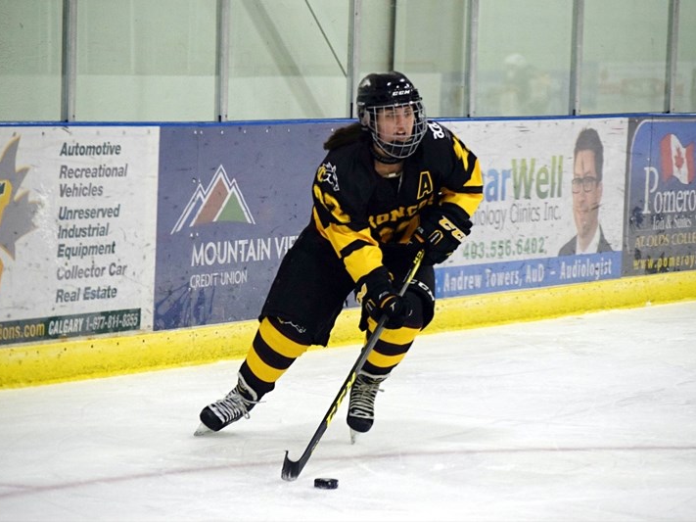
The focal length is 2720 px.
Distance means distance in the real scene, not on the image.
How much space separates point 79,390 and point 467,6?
444 cm

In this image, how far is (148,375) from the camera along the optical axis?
34.7 ft

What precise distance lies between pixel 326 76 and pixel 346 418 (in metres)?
3.76

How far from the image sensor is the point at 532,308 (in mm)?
13561

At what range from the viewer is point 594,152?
14263 millimetres

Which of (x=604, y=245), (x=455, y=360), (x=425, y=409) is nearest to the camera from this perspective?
(x=425, y=409)

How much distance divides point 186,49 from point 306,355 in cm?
139

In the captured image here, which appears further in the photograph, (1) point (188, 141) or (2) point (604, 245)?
(2) point (604, 245)

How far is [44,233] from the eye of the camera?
10026mm

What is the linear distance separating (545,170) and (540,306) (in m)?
0.70

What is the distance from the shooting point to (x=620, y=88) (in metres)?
15.2

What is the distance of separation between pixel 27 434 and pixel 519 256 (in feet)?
17.4

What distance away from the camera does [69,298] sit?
10.2 m

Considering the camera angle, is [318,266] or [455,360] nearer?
[318,266]

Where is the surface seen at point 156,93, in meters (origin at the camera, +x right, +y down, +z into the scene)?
(-0.80, -0.70, 11.29)

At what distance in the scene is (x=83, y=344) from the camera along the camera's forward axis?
10330 millimetres

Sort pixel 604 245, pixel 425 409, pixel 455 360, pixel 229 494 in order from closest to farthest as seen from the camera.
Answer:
pixel 229 494, pixel 425 409, pixel 455 360, pixel 604 245

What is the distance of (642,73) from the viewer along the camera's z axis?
15458 millimetres

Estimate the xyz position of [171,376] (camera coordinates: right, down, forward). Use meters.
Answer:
(-0.69, 0.45, 10.59)

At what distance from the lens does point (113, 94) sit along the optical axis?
10955 mm

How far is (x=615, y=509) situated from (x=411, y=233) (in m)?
1.58

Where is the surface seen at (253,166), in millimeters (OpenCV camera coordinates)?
(-402, -402, 11493)

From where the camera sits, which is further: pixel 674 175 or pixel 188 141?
pixel 674 175
